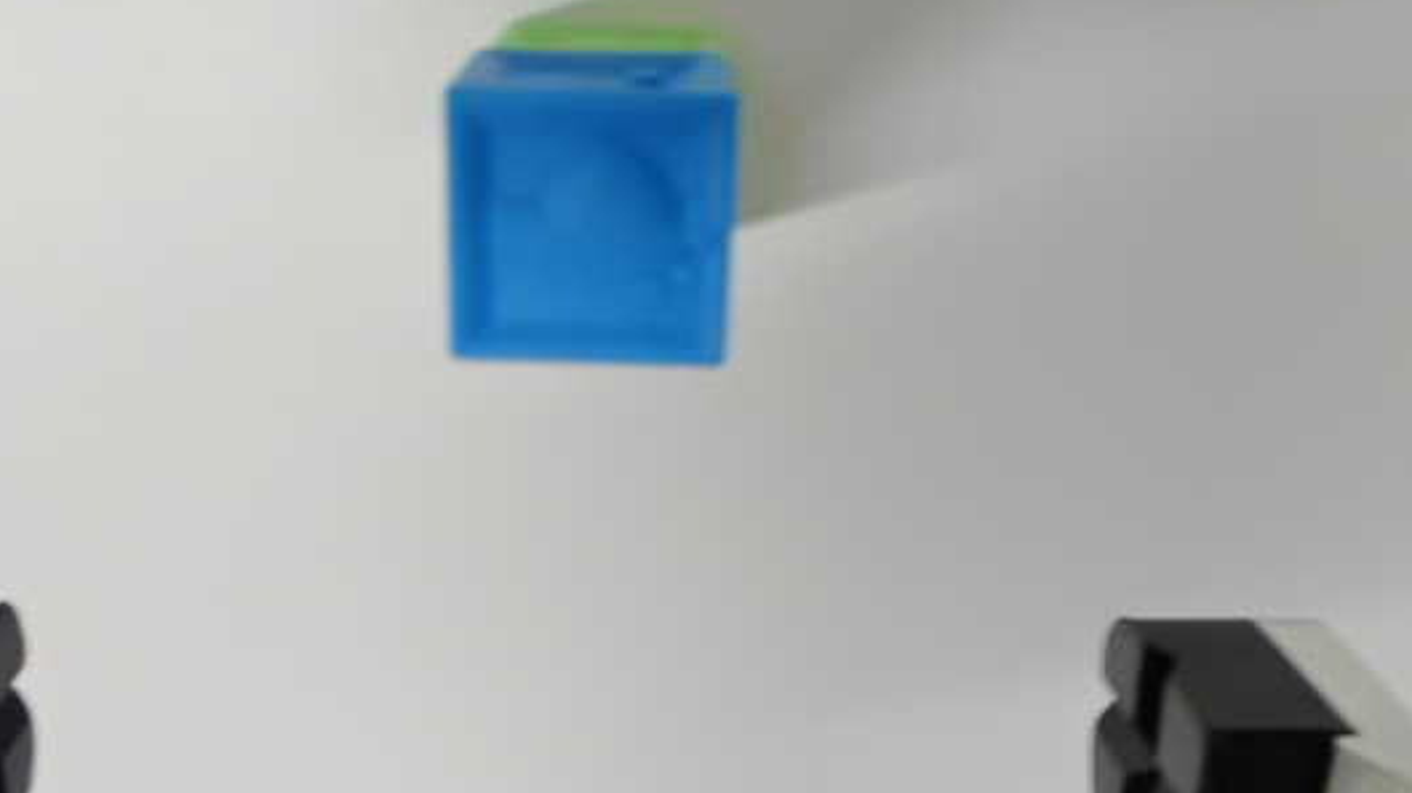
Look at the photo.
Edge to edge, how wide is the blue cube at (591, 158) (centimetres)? 5.2
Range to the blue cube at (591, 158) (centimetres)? 24.8
